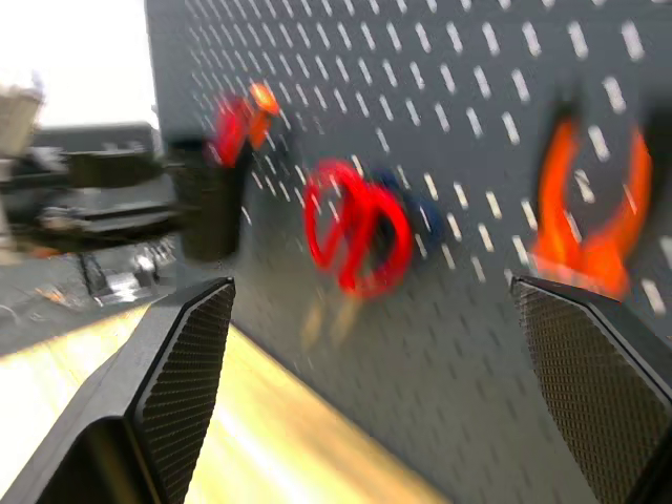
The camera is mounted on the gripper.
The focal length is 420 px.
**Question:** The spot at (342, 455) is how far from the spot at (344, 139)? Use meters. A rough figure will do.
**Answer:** About 0.29 m, straight-line.

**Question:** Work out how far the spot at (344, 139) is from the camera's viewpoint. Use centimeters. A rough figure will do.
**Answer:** I'd estimate 32 cm.

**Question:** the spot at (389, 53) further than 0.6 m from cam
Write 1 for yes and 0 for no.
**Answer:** 0

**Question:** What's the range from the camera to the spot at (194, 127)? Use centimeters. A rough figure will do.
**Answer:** 52 cm from the camera.

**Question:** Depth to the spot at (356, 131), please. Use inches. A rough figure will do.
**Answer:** It's about 12 in away.

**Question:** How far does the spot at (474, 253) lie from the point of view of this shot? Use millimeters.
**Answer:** I'd say 265 mm.

